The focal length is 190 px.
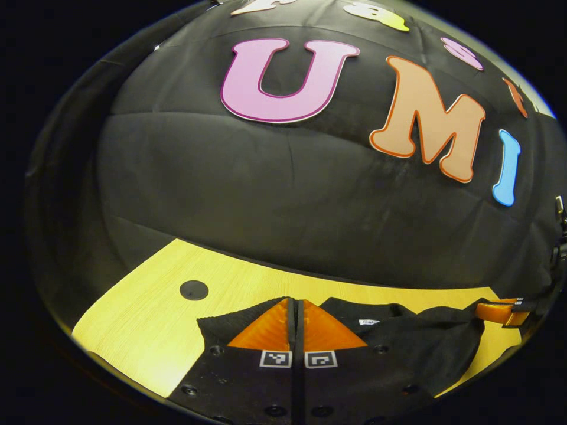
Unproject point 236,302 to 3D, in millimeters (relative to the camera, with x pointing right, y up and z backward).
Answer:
(-80, -166, -267)

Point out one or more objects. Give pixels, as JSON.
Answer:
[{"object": "white neck label", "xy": [368, 322]}, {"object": "yellow wooden table", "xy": [157, 330]}, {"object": "black garment", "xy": [424, 349]}]

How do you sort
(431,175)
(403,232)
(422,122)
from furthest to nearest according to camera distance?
(403,232) > (431,175) > (422,122)

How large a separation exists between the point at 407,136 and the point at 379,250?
29.9 centimetres

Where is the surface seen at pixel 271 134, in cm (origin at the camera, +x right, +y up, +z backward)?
(-2.4, 16.8, -32.5)

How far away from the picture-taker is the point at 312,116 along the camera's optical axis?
303 millimetres

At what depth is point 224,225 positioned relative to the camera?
400mm

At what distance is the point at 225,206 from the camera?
0.386 metres

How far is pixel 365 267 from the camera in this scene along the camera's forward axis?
40.7cm

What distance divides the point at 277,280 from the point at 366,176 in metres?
0.294

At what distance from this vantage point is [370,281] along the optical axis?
0.421 m

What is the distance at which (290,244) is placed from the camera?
1.314ft

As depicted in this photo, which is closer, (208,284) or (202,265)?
(208,284)

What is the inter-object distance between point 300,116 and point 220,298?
390 mm

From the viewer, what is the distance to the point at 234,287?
0.992 ft

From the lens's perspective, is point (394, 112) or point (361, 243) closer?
point (394, 112)

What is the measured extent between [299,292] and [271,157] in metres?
0.297

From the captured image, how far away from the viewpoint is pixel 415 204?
0.343 meters
